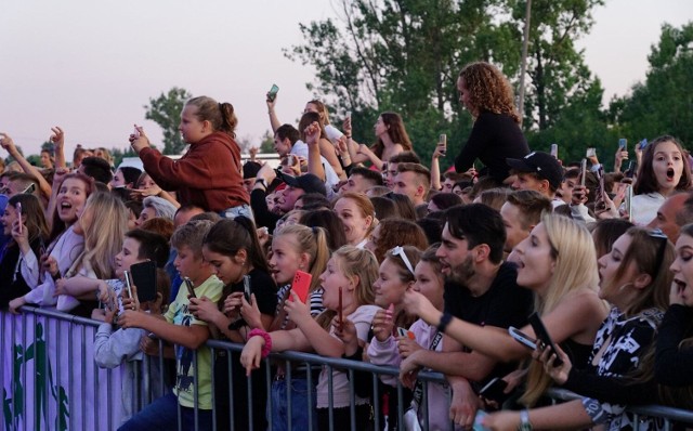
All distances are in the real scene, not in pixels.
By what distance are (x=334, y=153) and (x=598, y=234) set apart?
7154mm

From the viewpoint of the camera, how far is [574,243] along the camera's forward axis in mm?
4770

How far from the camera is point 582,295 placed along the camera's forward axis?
4691 millimetres

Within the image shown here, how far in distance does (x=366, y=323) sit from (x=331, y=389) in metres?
0.41

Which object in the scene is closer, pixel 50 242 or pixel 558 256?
pixel 558 256

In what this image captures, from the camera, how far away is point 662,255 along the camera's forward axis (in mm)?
4500

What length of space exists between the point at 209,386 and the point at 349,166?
5901mm

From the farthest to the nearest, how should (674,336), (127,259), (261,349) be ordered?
1. (127,259)
2. (261,349)
3. (674,336)

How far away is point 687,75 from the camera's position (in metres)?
44.1

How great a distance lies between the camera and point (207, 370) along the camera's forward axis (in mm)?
6469

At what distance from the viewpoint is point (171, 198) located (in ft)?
37.3

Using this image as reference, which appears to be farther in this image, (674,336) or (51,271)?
(51,271)

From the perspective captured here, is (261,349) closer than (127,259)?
Yes

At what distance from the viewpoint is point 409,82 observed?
5122 cm

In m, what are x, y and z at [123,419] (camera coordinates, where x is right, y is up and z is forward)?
(-1.33, -1.22, 7.21)

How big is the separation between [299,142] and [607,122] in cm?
3836

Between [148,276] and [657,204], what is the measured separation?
3.26 metres

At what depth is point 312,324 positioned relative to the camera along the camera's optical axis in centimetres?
563

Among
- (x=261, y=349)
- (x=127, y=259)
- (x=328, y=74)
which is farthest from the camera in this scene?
(x=328, y=74)

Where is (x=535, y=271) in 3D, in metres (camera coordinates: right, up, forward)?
(0.74, -0.22, 4.75)

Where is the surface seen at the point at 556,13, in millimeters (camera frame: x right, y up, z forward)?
(9482, 9139, 54625)

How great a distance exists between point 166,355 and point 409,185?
3544mm

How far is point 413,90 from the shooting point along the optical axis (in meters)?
51.0
